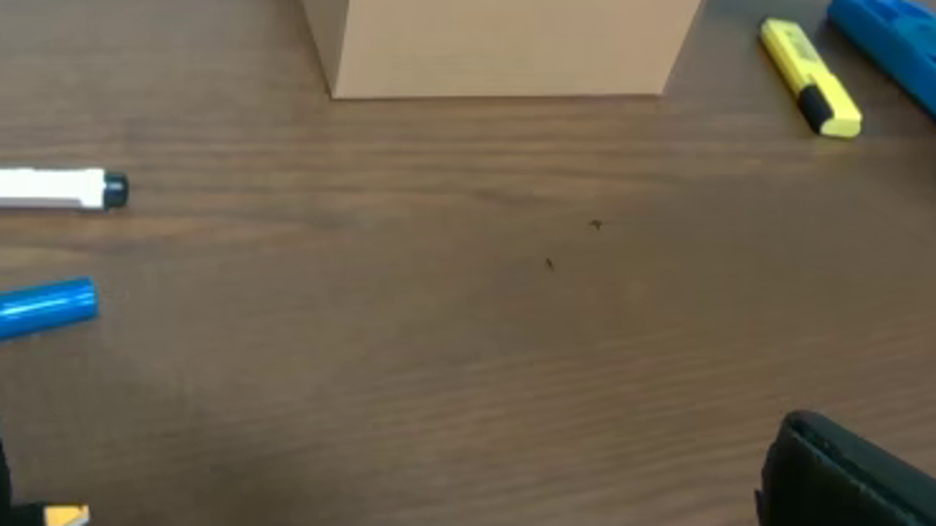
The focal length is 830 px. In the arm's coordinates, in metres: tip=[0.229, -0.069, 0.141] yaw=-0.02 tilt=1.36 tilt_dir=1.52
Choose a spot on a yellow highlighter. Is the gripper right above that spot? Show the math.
Yellow highlighter: at (831, 112)
Spot straight below the gripper: below the image
Error right in the image: about 0.270 m
Error up in the image: about 0.319 m
Image right, in the arm's axes = (cos(yaw), sin(yaw)) = (cos(-0.02), sin(-0.02)) = (1.000, -0.020)
Image up, in the arm's axes = (-sin(yaw), cos(yaw)) = (0.020, 1.000)
Move = error right * image right + error up * image up = 0.270 * (1.000, -0.020) + 0.319 * (0.020, 1.000) = (0.276, 0.314) m
Target = tip + move = (0.229, -0.069) + (0.276, 0.314) = (0.505, 0.245) m
Length of the move = sqrt(0.276^2 + 0.314^2) = 0.418 m
Lined up (within 0.02 m)? 0.418 >= 0.02, so no
